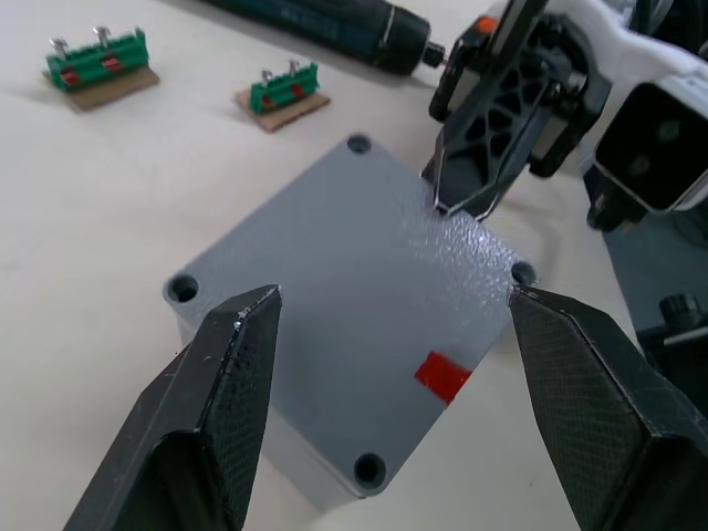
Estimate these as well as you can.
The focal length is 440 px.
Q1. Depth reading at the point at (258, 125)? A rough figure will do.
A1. Around 232 mm

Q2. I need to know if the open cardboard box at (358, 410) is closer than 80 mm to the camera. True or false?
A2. I don't see the open cardboard box anywhere in the frame.

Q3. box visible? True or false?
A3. True

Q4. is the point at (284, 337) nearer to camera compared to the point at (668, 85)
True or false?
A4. True

